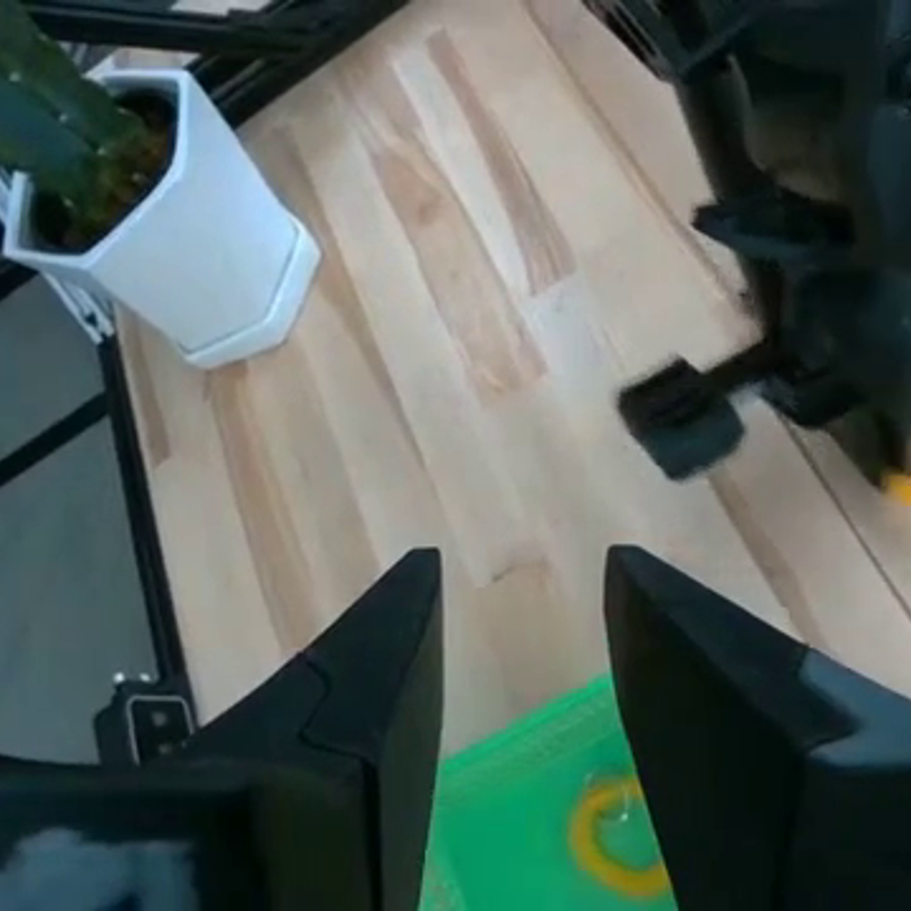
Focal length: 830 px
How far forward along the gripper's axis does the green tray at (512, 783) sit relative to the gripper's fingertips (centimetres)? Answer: Approx. 21.4 centimetres.
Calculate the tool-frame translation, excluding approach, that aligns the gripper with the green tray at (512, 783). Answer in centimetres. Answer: Go 1.4 centimetres to the right and 22.9 centimetres down.
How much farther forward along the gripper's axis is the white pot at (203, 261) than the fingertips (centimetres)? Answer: Estimated 38.6 centimetres.
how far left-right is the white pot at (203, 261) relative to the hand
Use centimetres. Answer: Roughly 15.9 centimetres to the left.
